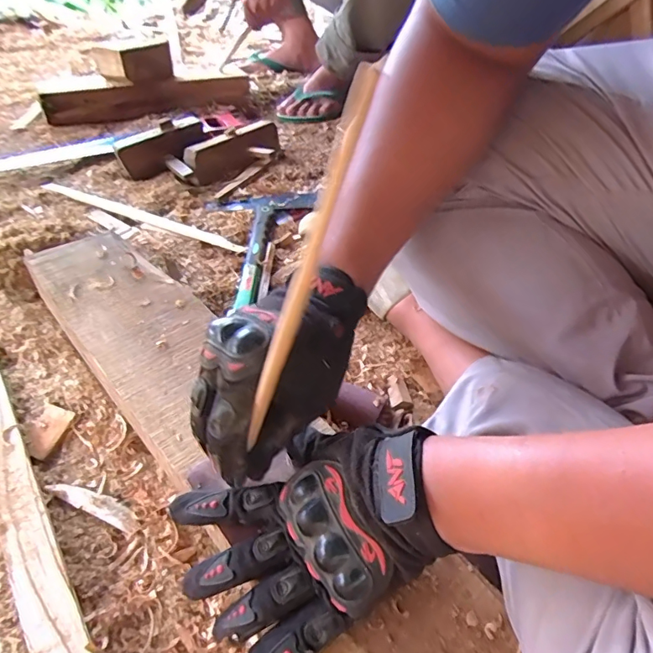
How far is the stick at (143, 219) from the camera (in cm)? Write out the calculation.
Endpoints: (44, 184), (246, 250)
True size ≈ 30.9 cm
Size in pixels = √((246 − 44)² + (250 − 184)²) = 213 px
Focal length ≈ 470 px
Depth = focal length × true size / size in pixels = 470 × 30.9 / 213 = 68.2 cm
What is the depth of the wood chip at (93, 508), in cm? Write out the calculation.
Endpoints: (46, 485), (134, 533)
True size ≈ 9.0 cm
Size in pixels = √((134 − 46)² + (533 − 485)²) = 100 px
Depth = focal length × true size / size in pixels = 470 × 9.0 / 100 = 42.3 cm
